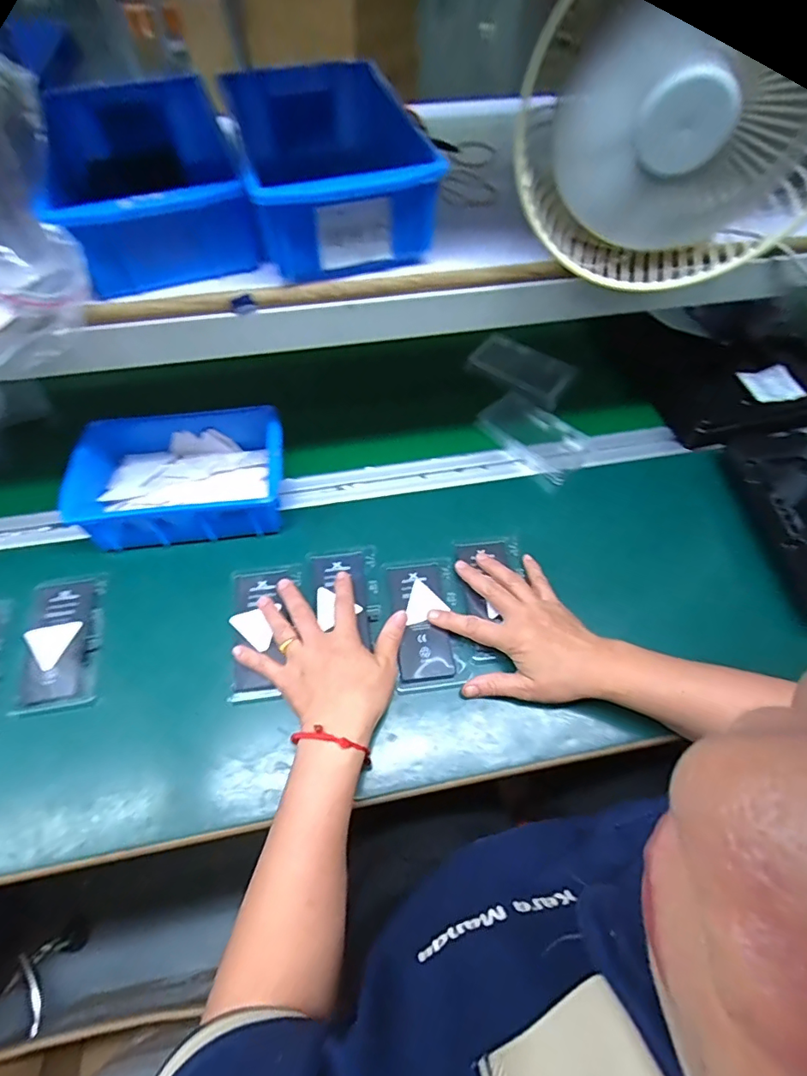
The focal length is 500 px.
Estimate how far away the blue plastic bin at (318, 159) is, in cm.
40.1
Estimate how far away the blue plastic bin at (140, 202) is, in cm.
39.0
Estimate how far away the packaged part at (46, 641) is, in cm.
46.3
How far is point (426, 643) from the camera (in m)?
0.471
